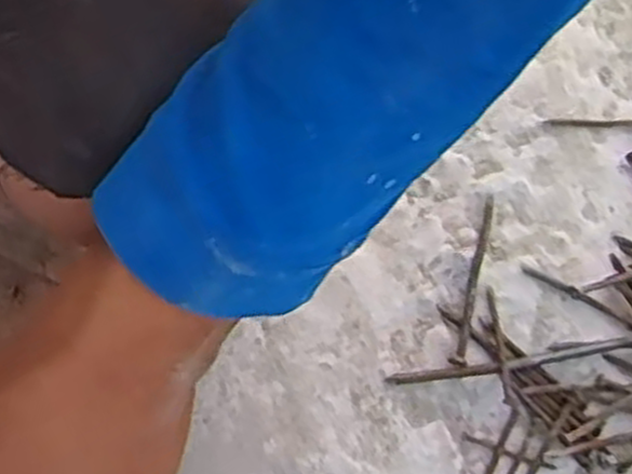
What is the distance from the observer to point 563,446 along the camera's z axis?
1.186 feet

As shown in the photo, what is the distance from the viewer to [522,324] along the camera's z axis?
37.5 cm

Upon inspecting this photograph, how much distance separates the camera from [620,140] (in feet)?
1.324

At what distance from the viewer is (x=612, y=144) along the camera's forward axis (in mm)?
403

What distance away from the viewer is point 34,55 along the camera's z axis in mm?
210

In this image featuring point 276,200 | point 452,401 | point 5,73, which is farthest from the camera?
point 452,401

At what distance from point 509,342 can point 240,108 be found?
0.715 feet

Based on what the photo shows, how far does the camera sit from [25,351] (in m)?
0.204

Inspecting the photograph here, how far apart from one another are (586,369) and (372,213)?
192mm

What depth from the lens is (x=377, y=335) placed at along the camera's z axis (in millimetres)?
364

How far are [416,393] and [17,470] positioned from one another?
0.191 metres

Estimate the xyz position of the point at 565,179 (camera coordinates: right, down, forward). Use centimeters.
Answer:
(10.5, -2.6, 39.6)

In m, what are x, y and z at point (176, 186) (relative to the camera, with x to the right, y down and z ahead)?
(-0.032, -0.011, 0.191)

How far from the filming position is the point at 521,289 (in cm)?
37.9

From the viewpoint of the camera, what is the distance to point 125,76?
0.689ft

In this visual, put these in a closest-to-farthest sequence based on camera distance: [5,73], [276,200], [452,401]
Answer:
[276,200] < [5,73] < [452,401]

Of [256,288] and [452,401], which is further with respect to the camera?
[452,401]

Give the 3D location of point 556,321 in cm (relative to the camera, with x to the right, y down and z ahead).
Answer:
(9.5, 3.3, 37.6)

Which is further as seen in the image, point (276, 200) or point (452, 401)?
point (452, 401)

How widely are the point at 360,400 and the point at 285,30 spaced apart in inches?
8.06

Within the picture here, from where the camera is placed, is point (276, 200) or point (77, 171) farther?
point (77, 171)

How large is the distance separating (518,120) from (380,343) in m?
0.119

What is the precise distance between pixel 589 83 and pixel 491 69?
245 mm
